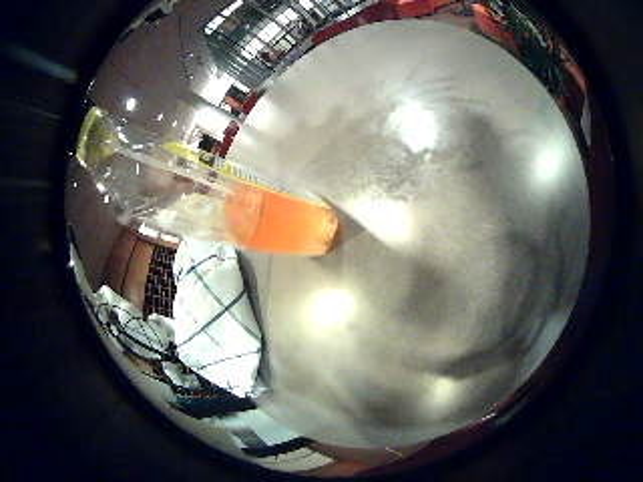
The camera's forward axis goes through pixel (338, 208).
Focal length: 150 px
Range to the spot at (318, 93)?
Approx. 192 millimeters
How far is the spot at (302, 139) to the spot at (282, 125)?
Approx. 98 millimeters
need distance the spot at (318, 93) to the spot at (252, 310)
Approx. 302 millimeters
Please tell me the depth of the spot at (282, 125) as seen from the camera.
Approx. 231 millimeters
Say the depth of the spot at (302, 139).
Approx. 171 millimeters
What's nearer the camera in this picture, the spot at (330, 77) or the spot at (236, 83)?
The spot at (330, 77)
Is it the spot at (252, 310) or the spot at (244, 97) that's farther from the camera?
The spot at (244, 97)
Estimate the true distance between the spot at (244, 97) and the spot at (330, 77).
Approx. 4877 millimeters
